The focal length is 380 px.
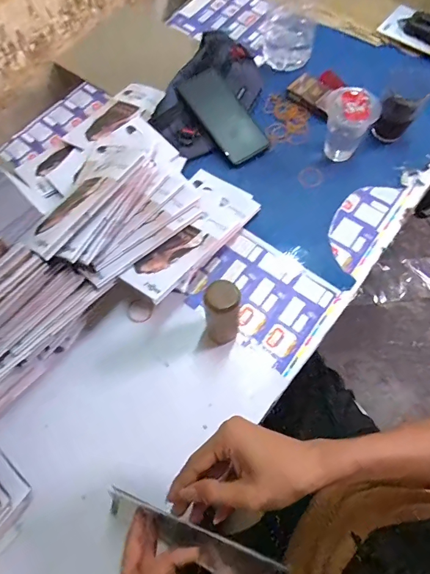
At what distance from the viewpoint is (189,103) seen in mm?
616

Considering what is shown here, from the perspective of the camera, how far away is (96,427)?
464 mm

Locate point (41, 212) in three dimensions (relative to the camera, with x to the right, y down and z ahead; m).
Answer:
(-0.227, -0.097, 0.497)

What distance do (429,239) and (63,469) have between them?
1441 millimetres

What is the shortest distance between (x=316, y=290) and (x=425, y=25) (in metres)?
0.563

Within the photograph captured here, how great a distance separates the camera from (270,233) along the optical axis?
56.5 cm

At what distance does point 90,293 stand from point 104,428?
166 mm

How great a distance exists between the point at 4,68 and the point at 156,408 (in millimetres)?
619

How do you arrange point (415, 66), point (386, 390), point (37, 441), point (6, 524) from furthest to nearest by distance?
point (386, 390) → point (415, 66) → point (37, 441) → point (6, 524)

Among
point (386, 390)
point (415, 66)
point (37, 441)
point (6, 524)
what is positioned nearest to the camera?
point (6, 524)

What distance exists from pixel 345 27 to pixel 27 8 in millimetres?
569

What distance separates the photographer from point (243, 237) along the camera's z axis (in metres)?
0.557

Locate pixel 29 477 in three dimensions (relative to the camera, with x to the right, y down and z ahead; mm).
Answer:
(-209, 213, 427)

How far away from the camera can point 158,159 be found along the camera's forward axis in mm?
566

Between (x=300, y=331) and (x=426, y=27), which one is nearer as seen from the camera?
(x=300, y=331)

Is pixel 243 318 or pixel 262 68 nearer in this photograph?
pixel 243 318

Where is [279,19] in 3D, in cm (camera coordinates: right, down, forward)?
(11.7, -48.6, 69.0)

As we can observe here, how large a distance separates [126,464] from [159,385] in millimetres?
96

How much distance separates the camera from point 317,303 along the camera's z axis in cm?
51.4

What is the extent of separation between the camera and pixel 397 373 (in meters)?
1.340

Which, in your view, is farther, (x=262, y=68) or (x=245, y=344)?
(x=262, y=68)

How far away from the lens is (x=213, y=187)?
59.0cm

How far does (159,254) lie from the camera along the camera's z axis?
494mm
